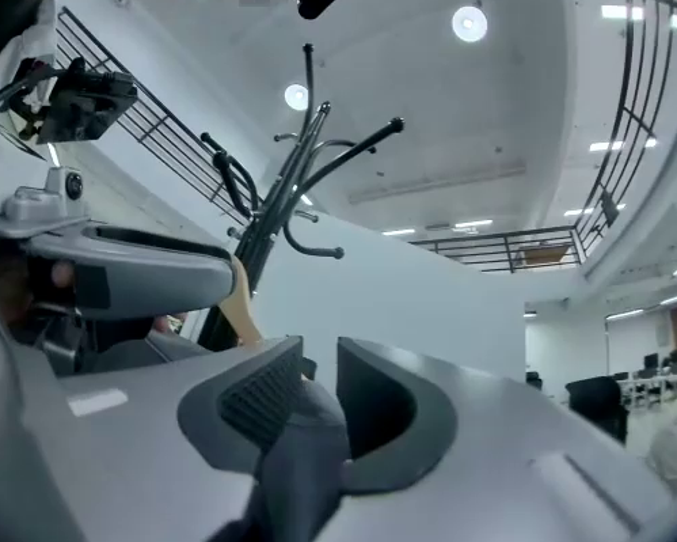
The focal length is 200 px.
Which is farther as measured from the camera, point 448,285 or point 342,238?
point 342,238

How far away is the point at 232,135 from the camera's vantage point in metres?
3.50

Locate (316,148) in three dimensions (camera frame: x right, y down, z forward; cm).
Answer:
(-4.4, -25.2, 37.6)

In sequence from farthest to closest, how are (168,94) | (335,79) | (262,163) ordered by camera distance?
(262,163), (335,79), (168,94)

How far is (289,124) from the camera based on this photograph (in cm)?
391.3

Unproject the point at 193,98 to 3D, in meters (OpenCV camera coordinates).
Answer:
(-2.854, -3.288, 2.586)

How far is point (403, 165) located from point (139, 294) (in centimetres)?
575.1

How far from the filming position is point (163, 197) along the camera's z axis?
266.6cm

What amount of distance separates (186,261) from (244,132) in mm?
5204

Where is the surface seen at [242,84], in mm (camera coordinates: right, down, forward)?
(-2043, -3901, 3008)

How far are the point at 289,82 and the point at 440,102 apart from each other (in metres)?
3.16

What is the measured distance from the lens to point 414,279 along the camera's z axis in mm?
2453

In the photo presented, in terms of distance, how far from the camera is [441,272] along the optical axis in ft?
7.76

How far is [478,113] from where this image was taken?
3.03m

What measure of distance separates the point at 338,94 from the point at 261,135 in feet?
6.88

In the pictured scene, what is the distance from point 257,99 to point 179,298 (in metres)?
5.24

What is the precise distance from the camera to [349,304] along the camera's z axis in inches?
102.93

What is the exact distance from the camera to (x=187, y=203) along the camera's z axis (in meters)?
3.05

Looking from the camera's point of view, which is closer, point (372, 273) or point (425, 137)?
point (372, 273)

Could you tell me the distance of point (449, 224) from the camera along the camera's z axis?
6.00 m

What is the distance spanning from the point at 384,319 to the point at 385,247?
3.308 ft

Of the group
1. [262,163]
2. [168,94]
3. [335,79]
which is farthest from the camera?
[262,163]

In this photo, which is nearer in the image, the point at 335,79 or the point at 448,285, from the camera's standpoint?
the point at 448,285
